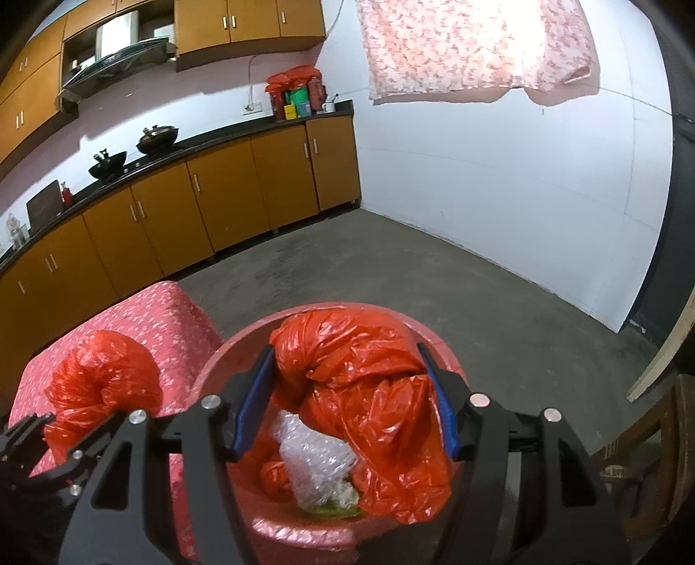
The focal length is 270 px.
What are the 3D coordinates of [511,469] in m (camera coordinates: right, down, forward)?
(0.396, 0.445, 0.427)

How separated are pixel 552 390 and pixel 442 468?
848 mm

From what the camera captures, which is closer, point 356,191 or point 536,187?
point 536,187

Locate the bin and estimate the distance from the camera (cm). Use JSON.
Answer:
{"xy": [217, 370], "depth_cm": 26.3}

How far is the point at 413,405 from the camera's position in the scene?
0.265 feet

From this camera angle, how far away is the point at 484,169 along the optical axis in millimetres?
1019

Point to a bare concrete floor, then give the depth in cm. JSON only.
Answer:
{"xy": [435, 270], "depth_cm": 123.7}

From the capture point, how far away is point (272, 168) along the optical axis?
1.533 m

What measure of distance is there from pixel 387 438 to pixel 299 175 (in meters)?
1.782

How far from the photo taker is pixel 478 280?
1113 millimetres

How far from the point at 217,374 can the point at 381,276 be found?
105.1cm

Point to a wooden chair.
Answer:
(652,435)

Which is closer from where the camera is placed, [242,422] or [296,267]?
[242,422]

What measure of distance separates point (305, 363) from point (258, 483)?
239 mm

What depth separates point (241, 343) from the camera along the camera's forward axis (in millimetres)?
296

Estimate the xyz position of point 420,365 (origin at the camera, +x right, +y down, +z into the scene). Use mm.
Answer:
(27, 30, 93)

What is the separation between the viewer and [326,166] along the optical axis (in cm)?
172.4

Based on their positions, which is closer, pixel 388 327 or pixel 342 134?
pixel 388 327

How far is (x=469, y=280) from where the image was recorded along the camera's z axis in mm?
1124

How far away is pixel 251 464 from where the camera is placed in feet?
0.794
